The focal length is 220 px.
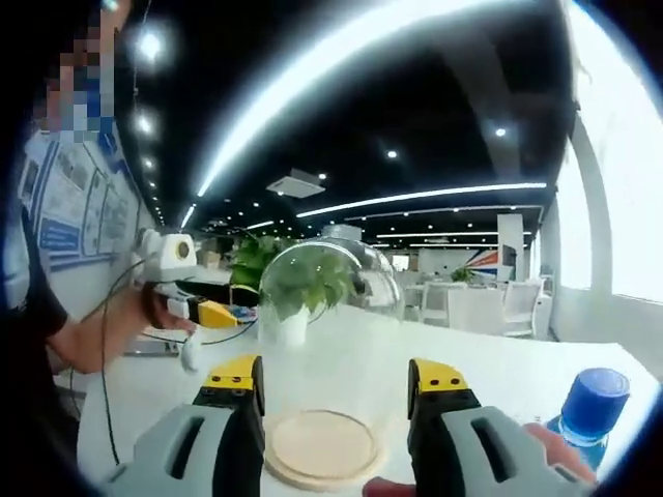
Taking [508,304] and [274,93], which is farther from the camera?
[274,93]

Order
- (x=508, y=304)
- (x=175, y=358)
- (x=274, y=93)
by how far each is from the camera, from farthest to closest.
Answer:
(x=274, y=93) → (x=508, y=304) → (x=175, y=358)

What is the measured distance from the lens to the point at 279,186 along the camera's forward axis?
408.3 cm

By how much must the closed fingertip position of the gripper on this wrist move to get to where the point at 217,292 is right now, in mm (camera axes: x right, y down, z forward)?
(-187, -1, 146)

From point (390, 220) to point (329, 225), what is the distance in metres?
1.56

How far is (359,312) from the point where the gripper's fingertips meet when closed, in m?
0.06

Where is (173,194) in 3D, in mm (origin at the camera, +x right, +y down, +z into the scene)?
(-4154, -1497, 4124)

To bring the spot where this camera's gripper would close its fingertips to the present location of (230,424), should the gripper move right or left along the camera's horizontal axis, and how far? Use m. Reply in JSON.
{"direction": "left", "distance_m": 0.047}

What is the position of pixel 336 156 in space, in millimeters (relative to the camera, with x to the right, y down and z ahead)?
(-73, -1528, 3197)

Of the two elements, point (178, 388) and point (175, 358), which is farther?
point (175, 358)

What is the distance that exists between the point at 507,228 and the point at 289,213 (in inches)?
206.88

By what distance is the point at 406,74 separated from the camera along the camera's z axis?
1.55m

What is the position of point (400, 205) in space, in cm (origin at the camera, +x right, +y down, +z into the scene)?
(132.6, -108.8, 467.7)

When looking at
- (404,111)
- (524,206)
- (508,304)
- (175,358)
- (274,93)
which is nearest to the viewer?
(175,358)

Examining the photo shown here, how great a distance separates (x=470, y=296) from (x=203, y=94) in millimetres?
3268

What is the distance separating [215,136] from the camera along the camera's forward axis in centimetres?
249.1

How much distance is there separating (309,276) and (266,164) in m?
3.85

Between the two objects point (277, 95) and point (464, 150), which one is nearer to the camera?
point (277, 95)

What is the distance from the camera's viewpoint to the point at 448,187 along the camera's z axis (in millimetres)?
3518

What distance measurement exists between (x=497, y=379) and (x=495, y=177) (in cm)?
377.2

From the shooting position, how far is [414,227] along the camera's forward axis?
5.19m

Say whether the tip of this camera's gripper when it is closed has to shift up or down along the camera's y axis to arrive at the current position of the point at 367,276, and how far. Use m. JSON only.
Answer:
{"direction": "up", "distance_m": 0.036}

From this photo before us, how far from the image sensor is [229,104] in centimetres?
193.2

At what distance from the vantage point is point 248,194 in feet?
14.92

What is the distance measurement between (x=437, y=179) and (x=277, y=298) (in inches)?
154.78

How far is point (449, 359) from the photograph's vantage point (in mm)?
532

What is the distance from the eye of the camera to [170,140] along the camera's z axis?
7.704ft
